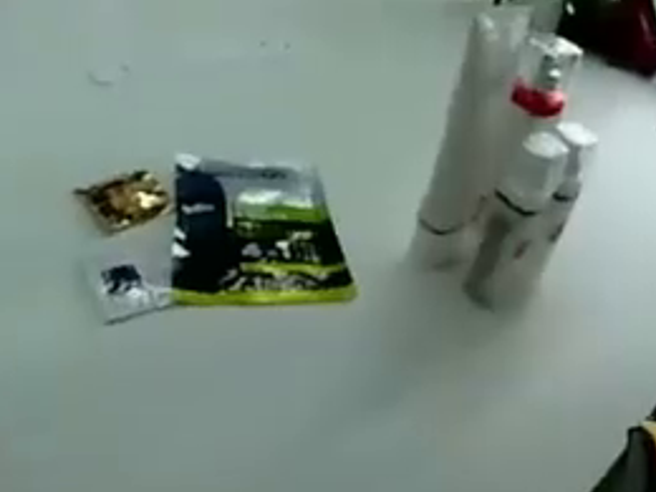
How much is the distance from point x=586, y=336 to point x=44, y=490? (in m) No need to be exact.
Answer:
0.35
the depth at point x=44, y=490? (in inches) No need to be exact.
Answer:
8
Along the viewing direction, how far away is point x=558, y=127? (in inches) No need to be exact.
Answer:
12
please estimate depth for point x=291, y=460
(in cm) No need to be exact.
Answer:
25
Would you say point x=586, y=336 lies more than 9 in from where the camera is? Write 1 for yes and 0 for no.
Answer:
1
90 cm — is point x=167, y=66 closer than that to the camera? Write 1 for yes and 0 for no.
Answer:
1
